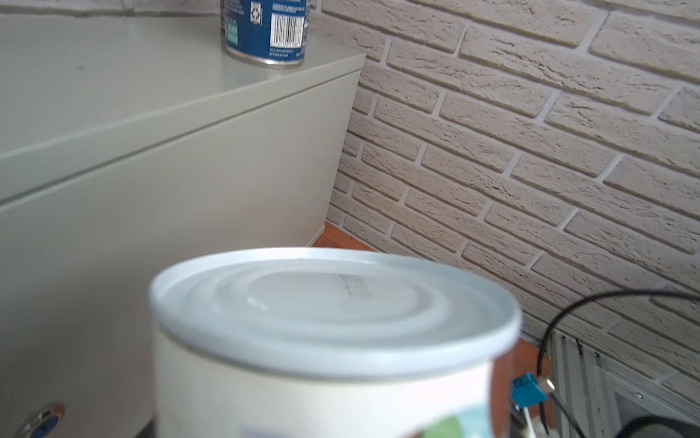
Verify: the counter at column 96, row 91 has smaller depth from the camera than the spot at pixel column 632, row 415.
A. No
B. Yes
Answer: B
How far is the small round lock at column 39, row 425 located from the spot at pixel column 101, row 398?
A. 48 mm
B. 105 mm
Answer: A
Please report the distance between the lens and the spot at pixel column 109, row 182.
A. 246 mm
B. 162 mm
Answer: B
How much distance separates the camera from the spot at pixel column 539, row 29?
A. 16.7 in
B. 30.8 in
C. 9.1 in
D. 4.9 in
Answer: A
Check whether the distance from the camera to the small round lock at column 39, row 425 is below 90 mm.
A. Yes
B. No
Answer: B
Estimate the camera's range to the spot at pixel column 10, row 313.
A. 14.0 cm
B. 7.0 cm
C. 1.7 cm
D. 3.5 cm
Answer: A
